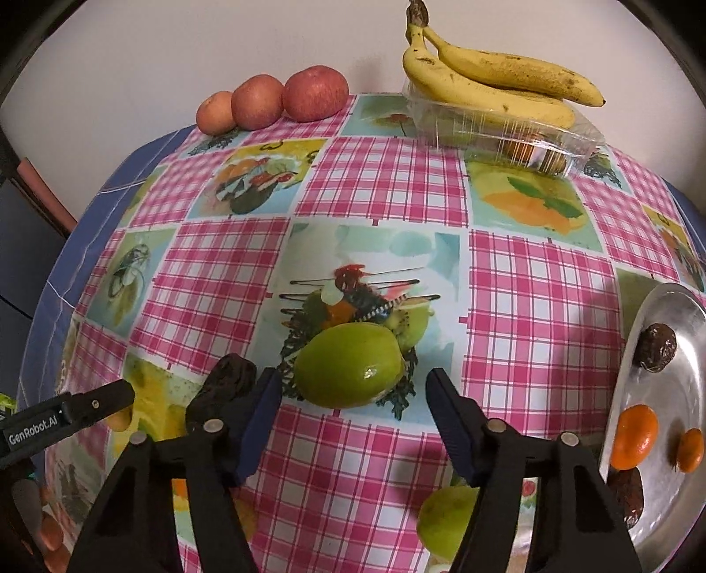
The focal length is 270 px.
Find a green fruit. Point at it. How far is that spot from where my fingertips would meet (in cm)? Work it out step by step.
Where the fingertips would meet: at (353, 376), depth ≈ 12.9 cm
Green fruit: at (349, 365), depth ≈ 10.8 cm
Forward = object depth − fingertip depth = 10.8 − 12.9 = -2.1 cm
Right of the fingertips ≈ -0.2 cm
Down from the fingertips ≈ -1.1 cm
Total distance = √(forward² + right² + down²) = √((-2.1)² + (-0.2)² + (-1.1)²) = 2.4 cm
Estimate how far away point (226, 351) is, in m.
0.16
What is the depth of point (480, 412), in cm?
7.4
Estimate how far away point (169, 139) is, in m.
0.37
